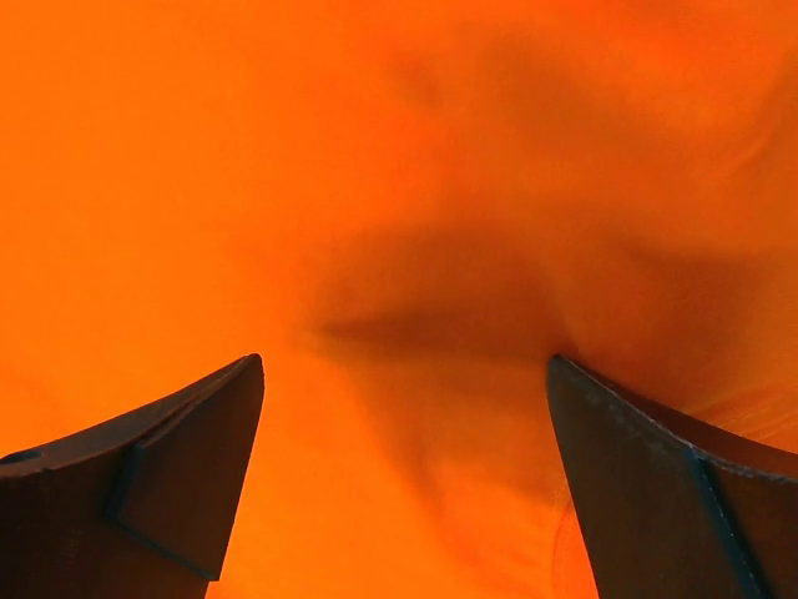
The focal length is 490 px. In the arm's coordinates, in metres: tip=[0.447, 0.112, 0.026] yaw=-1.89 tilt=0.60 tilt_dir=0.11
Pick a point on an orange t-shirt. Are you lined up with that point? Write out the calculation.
Orange t-shirt: pixel (414, 199)
Going straight down, the gripper lands at: (413, 351)
Error right in the picture ≈ 0.000 m
Error up in the picture ≈ 0.050 m
Picture right, in the arm's axes = (cos(yaw), sin(yaw)) = (cos(-1.89), sin(-1.89)) = (-0.314, -0.949)
Picture up, in the arm's axes = (-sin(yaw), cos(yaw)) = (0.949, -0.314)
Move = error right × picture right + error up × picture up = 0.000 × (-0.314, -0.949) + 0.050 × (0.949, -0.314) = (0.047, -0.016) m
Target = tip + move = (0.447, 0.112) + (0.047, -0.016) = (0.494, 0.096) m
Length of the move = √(0.047² + (-0.016)²) = 0.050 m
Lined up (within 0.02 m)? 0.050 ≥ 0.02, so no
